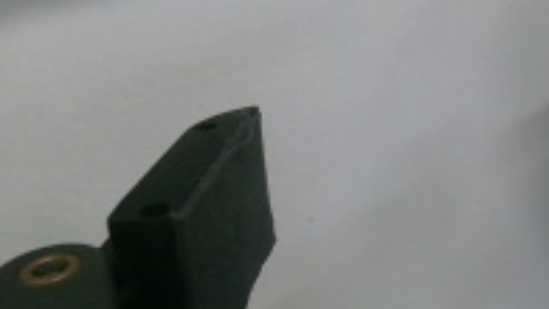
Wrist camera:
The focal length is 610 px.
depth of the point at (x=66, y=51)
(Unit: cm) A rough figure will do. 18
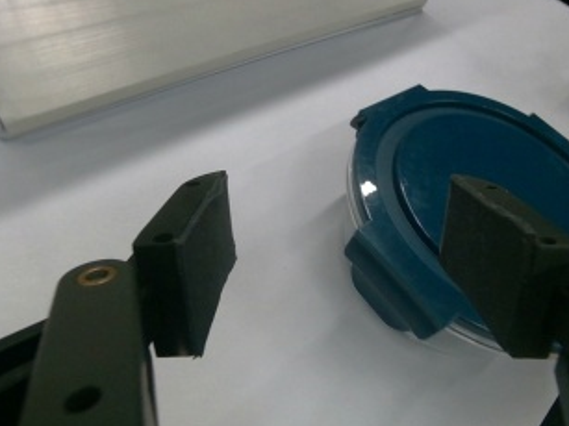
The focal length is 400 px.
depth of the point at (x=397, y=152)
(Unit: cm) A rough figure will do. 19
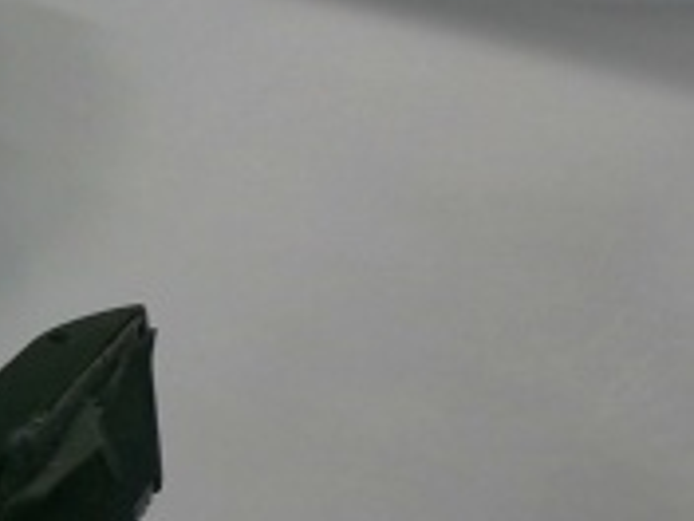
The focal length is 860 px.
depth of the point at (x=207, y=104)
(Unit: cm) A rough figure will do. 25
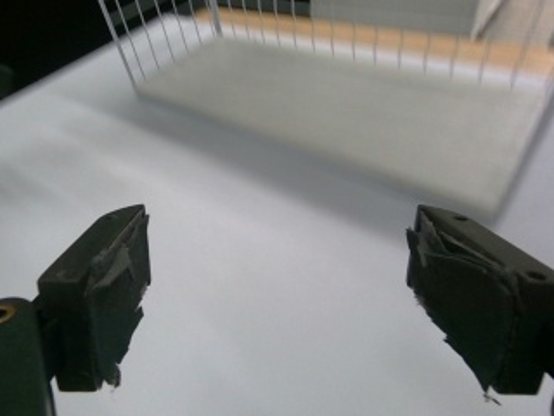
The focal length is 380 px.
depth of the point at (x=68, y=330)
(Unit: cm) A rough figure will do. 6
